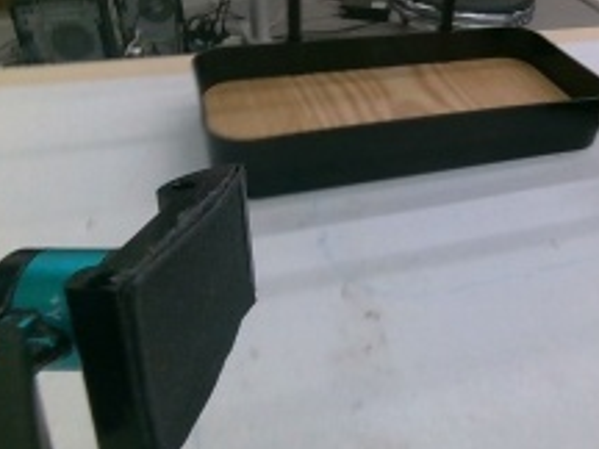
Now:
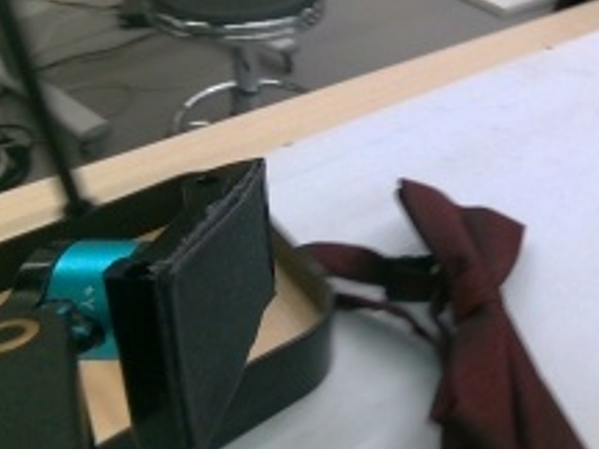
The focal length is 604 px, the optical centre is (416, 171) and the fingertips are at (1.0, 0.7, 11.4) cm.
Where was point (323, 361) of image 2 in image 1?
[587, 138]
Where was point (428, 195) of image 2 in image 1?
out of view
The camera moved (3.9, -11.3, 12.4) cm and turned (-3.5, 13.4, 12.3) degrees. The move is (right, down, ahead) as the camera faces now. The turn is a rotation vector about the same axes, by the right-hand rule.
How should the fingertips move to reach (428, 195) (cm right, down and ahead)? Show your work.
In image 1: out of view, so can't triangulate
Estimated depth: about 23.7 cm
Right of the camera = (x - centre x) * depth / focal length = (428 - 416) * 23.7 / 604 = 0.5 cm
Down from the camera = (y - centre y) * depth / focal length = (195 - 171) * 23.7 / 604 = 0.9 cm
From the fingertips = (right, down, depth) - fingertips = (0.5, 0.9, 23.7) - (1.0, 0.7, 11.4) = (-0.5, 0.2, 12.3) cm
Between the fingers? no
